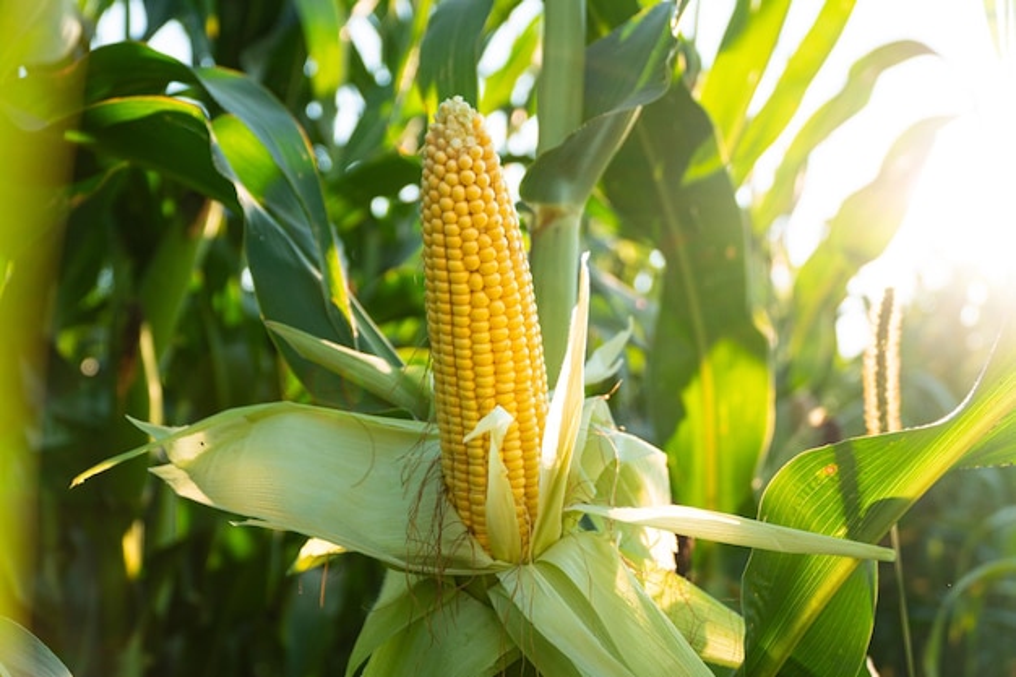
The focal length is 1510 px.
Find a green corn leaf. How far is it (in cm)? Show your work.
Pixel: (695, 307)
Edge pixels: (662, 99), (727, 512)
Size in the image = √((727 − 662)² + (512 − 99)²) = 418 px
True size ≈ 22.3 cm
Depth = focal length × true size ÷ size in the image = 1510 × 22.3 ÷ 418 = 80.6 cm
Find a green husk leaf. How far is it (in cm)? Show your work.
Pixel: (327, 481)
Edge pixels: (148, 445), (495, 565)
Size in the image = √((495 − 148)² + (565 − 445)²) = 367 px
True size ≈ 14.3 cm
Depth = focal length × true size ÷ size in the image = 1510 × 14.3 ÷ 367 = 58.8 cm
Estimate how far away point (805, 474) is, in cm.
57.5
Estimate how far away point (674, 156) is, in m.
0.79
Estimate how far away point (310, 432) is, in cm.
59.9
